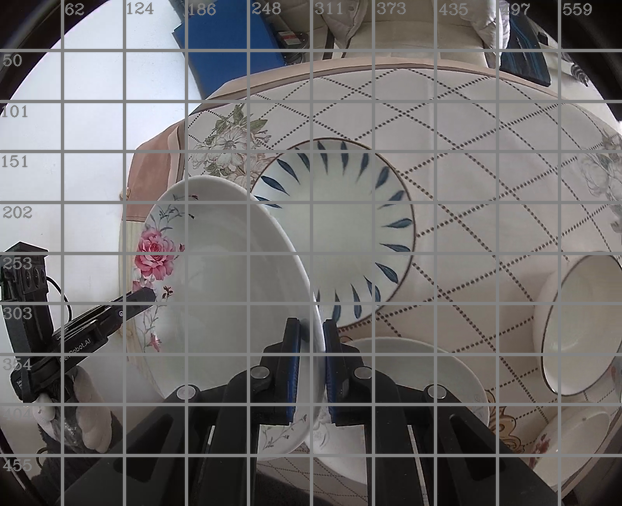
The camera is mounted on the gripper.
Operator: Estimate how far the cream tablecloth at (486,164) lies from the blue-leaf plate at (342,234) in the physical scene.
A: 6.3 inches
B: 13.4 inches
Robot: A
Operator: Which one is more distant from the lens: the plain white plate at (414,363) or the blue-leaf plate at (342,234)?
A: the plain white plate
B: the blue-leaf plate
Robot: B
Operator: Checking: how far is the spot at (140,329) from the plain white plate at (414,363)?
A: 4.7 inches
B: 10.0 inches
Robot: B
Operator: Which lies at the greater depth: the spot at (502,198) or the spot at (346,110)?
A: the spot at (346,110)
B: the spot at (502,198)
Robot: A
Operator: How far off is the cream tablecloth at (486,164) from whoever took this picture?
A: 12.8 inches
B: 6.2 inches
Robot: B
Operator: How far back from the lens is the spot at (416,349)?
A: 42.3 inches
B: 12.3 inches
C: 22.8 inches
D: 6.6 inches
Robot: D
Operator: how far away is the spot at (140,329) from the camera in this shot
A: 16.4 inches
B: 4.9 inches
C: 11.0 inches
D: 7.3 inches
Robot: D
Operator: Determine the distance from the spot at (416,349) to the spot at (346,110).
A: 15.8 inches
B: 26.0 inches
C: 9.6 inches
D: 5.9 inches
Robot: C
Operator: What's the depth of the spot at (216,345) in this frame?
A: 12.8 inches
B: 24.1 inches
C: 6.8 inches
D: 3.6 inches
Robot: C
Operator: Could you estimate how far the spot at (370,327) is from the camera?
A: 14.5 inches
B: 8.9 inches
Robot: B
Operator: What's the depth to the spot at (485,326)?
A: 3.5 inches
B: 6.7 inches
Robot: B
